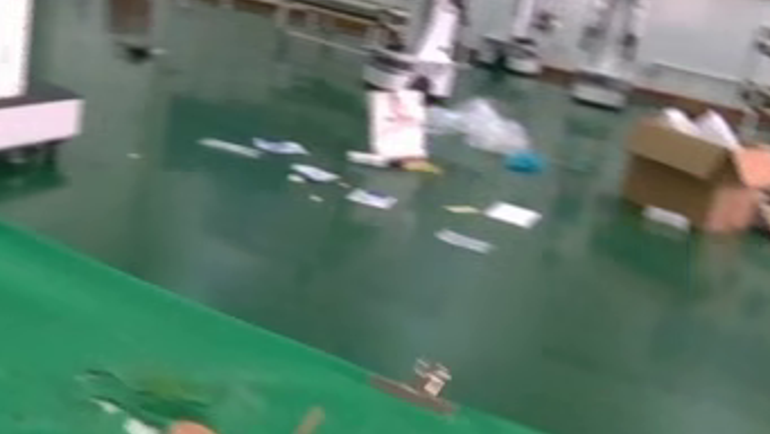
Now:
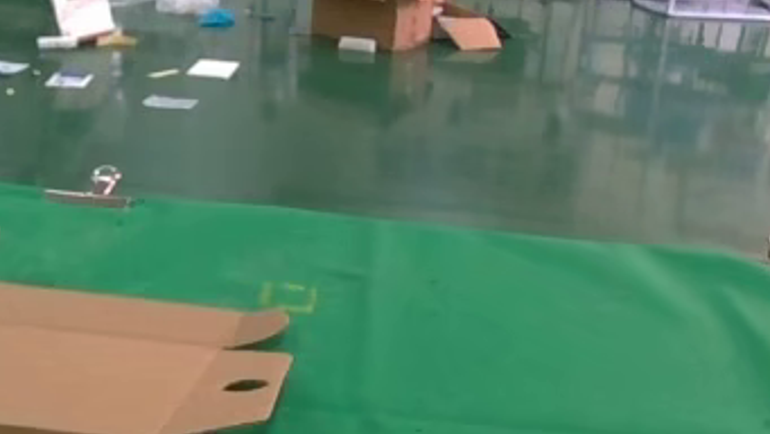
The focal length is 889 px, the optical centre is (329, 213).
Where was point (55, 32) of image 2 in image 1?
[367, 149]
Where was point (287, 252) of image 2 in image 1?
out of view
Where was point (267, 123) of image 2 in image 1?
[556, 281]
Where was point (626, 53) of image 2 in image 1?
out of view
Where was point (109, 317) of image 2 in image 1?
out of view
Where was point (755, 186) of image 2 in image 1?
out of view
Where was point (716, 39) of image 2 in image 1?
out of view
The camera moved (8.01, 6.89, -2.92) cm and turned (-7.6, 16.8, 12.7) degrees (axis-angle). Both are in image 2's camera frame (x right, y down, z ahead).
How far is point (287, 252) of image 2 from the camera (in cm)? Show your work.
In image 1: out of view, so can't triangulate
Estimated depth ~ 69.5 cm
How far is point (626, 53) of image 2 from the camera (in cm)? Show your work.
In image 1: out of view, so can't triangulate
Estimated depth ~ 439.0 cm
